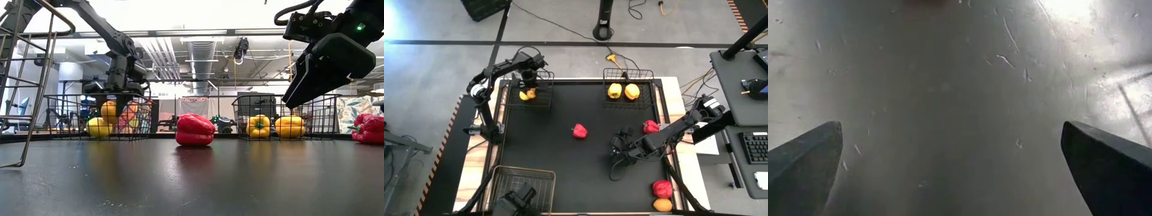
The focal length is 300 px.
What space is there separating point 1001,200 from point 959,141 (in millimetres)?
44

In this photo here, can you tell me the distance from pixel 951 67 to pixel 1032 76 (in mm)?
62

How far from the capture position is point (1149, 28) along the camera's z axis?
0.940 ft

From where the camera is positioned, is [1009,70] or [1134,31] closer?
[1009,70]

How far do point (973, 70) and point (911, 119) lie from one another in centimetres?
5.7

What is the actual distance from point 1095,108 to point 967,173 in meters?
0.116

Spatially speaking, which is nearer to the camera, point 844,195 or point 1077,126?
point 1077,126

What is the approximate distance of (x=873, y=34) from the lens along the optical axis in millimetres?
195

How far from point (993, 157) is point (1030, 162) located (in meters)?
0.026

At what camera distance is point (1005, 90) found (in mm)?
216

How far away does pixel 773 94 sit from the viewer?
164 mm

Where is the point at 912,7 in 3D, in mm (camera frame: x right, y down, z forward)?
(-34, -71, 211)

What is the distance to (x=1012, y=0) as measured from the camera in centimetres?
24.3

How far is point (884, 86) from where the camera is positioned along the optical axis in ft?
0.615

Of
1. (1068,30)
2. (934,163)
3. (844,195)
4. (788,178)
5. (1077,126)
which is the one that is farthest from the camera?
(1068,30)

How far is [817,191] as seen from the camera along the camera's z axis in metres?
0.085

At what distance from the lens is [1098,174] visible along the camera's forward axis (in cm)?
9.5

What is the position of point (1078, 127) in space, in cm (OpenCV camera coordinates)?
(3.8, 0.6, 10.4)

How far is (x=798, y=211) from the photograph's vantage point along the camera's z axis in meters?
0.075

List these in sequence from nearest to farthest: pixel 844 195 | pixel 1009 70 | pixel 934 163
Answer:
pixel 844 195
pixel 934 163
pixel 1009 70

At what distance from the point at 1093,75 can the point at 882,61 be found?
0.539 ft

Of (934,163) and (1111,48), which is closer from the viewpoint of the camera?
(934,163)

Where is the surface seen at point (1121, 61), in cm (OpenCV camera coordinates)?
(13.3, -3.9, 26.2)
